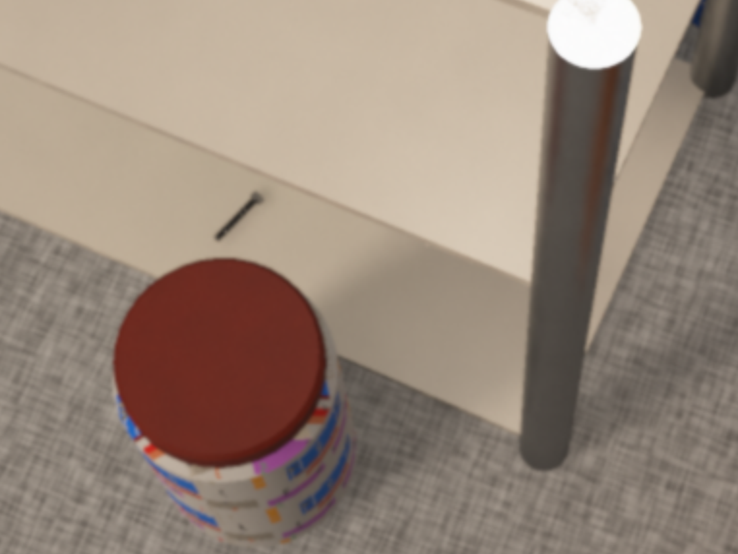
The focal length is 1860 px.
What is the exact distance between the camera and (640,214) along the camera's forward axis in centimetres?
85.3

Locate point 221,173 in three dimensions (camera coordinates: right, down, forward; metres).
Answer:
(-0.069, -0.049, 0.873)

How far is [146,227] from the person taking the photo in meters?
0.865

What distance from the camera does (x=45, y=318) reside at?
33.76 inches

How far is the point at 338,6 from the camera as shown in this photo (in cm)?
68.2

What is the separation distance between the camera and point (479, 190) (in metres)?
0.653

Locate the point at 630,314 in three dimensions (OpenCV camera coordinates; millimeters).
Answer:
(118, 17, 842)

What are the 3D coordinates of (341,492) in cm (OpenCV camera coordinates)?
(-1.2, 9.4, 80.6)

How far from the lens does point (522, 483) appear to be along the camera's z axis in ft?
2.683

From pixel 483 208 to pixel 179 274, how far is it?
128 mm

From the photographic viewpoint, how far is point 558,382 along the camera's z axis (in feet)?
2.282

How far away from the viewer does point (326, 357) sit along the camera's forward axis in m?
0.702

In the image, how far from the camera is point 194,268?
709mm
